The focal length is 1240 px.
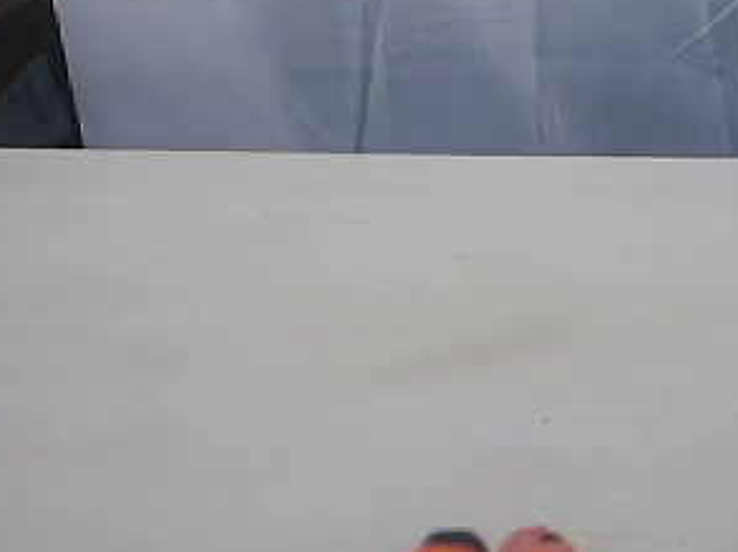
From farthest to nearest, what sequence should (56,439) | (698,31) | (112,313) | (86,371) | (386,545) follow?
(698,31) > (112,313) > (86,371) > (56,439) > (386,545)

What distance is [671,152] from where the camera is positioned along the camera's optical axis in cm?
81.6

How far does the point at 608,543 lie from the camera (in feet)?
1.33

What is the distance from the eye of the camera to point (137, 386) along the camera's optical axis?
50.7 centimetres

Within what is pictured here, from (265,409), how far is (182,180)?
9.18 inches

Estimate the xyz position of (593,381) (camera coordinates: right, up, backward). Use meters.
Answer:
(0.089, -0.042, -0.487)

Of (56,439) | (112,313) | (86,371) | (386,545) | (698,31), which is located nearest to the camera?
(386,545)

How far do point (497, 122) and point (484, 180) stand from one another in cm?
16.5

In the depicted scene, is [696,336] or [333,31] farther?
[333,31]

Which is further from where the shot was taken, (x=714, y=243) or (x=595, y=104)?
(x=595, y=104)

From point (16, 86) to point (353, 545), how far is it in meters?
0.66

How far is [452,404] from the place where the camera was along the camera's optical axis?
480 mm

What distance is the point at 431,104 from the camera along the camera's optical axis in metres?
0.82

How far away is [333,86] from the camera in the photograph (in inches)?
32.14

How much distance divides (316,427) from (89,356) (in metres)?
0.11

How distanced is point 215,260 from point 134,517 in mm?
186

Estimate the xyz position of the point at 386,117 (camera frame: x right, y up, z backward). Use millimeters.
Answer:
(12, 105, -823)

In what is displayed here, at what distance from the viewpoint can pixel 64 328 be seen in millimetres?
553

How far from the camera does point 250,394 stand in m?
0.50

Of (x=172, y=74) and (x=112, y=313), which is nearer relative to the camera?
(x=112, y=313)

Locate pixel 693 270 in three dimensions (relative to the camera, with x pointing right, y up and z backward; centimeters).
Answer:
(15.0, 0.2, -56.2)

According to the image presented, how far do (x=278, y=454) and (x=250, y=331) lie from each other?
0.300 ft

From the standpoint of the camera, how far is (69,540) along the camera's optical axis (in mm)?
428
